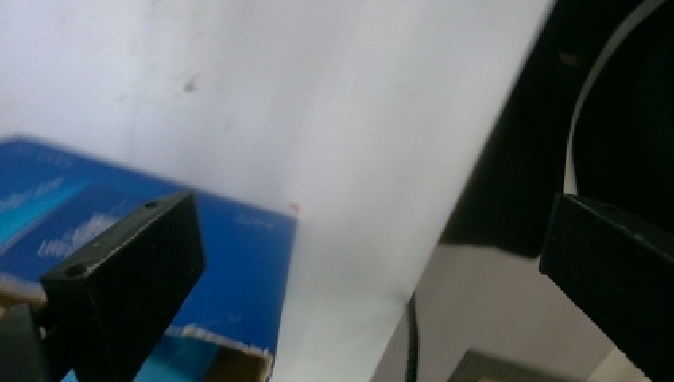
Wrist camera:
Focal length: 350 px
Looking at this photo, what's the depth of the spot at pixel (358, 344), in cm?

38

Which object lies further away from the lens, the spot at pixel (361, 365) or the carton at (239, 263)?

spot at pixel (361, 365)

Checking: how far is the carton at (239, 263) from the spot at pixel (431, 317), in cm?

110

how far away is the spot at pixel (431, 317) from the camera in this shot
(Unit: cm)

119

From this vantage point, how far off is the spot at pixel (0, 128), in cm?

29

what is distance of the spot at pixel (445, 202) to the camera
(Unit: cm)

33

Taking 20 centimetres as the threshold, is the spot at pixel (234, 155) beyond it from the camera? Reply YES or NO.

YES.

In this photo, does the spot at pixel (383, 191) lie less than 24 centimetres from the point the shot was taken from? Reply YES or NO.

NO.

